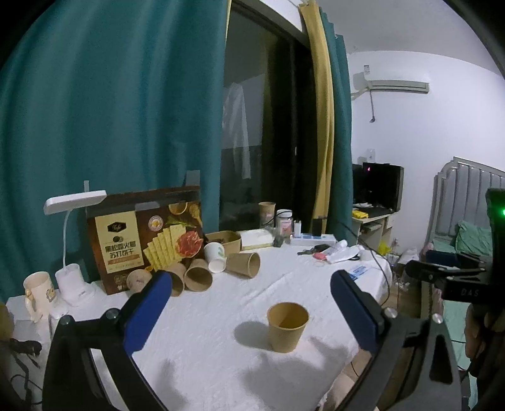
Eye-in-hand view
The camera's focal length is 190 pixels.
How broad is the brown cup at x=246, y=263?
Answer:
The brown cup at x=246, y=263: about 61 mm.
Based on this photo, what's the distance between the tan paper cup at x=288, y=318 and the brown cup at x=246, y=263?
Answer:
Around 226 mm.
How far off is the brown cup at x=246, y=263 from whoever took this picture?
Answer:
That's 523 mm.
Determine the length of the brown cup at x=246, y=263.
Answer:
101 mm, roughly.
